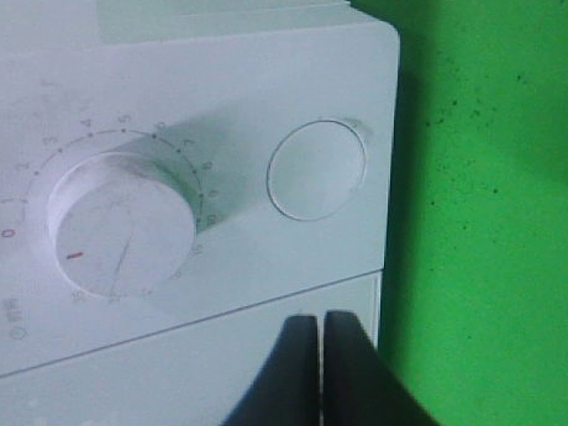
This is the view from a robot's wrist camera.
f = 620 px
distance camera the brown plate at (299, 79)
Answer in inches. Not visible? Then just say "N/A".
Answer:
N/A
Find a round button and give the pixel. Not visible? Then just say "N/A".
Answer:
(316, 169)
